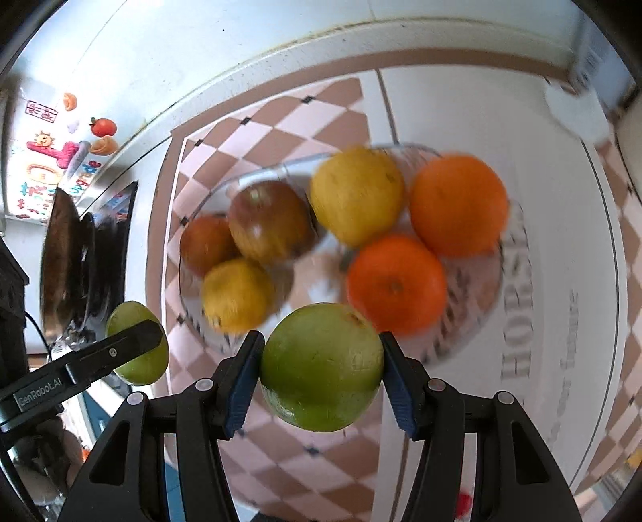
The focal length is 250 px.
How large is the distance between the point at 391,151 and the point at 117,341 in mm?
225

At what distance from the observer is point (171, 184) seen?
29.5cm

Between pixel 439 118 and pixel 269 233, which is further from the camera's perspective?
pixel 439 118

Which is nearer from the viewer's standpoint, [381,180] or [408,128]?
[381,180]

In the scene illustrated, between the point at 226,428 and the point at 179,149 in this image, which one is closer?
the point at 226,428

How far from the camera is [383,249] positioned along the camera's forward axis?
134 millimetres

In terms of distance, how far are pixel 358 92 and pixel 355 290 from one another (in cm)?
21.0

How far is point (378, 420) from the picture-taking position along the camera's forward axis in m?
0.17

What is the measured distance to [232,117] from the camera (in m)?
0.27

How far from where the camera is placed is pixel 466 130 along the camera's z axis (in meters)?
0.17

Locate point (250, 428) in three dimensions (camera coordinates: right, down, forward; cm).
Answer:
(-7.0, 16.0, 21.2)

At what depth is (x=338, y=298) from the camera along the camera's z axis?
18.7 cm

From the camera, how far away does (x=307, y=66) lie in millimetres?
227

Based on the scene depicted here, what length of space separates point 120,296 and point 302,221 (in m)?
0.37

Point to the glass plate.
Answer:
[468,294]

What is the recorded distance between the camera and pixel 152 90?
0.726 feet

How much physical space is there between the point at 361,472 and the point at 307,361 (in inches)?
6.85

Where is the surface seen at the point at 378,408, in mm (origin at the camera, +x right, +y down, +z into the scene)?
(48, 109, 174)
